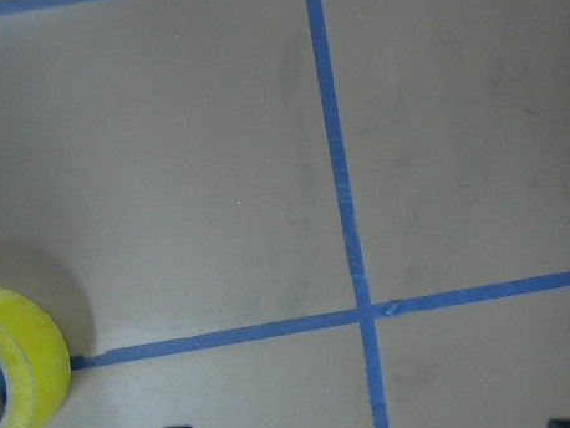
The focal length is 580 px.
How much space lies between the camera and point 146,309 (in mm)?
392

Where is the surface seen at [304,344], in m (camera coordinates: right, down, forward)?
(0.013, 0.088, 0.388)

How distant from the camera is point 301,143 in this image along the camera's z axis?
0.38 m

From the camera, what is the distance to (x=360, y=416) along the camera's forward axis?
1.275 ft

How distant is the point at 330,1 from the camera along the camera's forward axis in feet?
1.23

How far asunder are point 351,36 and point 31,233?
24.7cm

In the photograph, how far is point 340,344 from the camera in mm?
386

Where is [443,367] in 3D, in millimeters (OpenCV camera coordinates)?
(108, 105, 383)

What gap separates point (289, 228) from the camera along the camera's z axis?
15.09 inches

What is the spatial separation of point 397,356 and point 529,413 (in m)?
0.10

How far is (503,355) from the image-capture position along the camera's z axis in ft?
1.25

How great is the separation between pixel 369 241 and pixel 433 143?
7.8 cm

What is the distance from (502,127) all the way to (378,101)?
83 millimetres

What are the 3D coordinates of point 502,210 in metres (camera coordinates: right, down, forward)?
(0.145, -0.002, 0.375)

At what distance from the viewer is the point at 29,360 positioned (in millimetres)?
352

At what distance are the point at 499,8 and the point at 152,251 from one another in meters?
0.28

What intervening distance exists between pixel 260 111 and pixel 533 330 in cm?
23.5

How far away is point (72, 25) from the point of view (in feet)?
1.26
